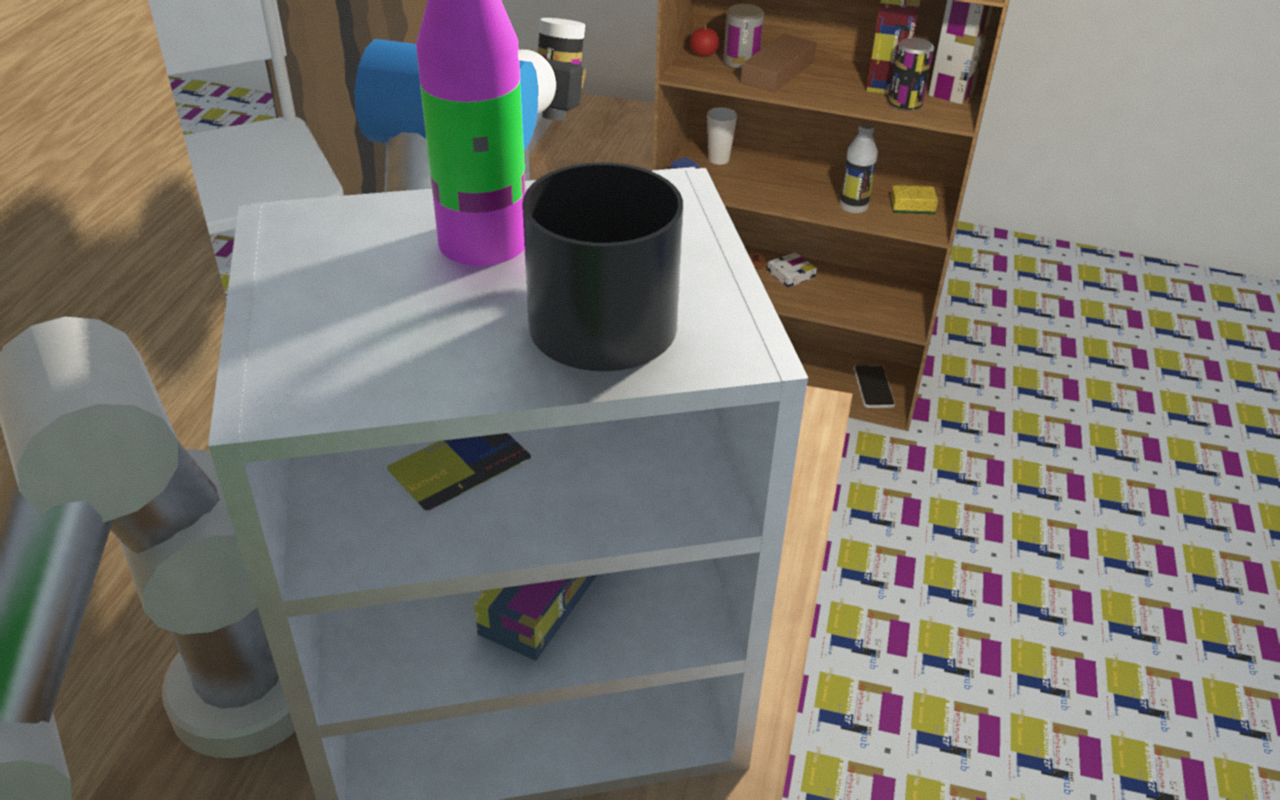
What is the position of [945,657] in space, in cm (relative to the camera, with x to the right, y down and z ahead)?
(57.0, 48.0, 213.3)

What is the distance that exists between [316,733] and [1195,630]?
75.51 inches

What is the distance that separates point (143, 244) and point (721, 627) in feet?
2.693

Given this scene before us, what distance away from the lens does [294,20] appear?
9.209 feet

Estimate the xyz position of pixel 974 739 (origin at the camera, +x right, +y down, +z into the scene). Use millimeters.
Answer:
(585, 594, 2000)

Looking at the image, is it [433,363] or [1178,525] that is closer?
[433,363]

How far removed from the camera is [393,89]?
99.7 cm

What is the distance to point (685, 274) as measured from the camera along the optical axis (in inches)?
29.24

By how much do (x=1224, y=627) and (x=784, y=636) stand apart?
155.0 cm

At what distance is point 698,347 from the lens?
26.94 inches

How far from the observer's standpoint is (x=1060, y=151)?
309.2 cm

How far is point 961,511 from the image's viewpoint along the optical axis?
242.2 cm

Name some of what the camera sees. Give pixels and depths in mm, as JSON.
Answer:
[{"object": "mug", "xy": [602, 282], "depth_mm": 625}]

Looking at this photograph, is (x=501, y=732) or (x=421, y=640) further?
(x=501, y=732)

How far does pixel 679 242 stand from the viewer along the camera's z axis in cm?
64.6

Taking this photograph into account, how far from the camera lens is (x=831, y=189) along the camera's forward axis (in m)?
2.450

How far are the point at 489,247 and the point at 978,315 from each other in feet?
7.975

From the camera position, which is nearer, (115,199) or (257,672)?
(257,672)
